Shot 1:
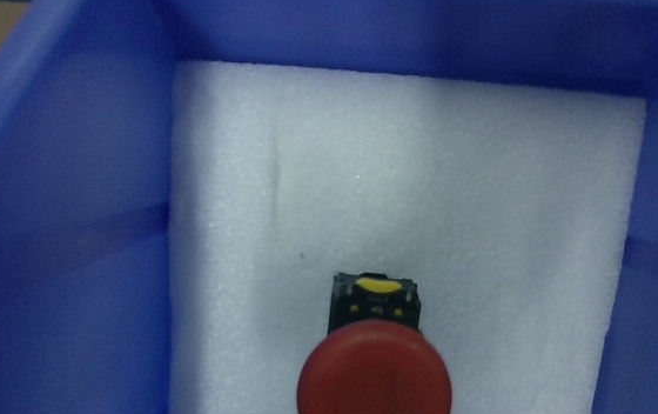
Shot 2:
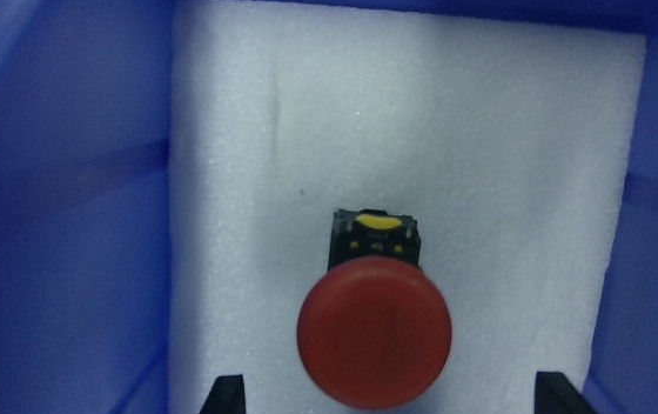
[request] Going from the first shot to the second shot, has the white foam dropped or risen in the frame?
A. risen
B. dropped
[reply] A
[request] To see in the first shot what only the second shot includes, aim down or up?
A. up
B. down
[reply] B
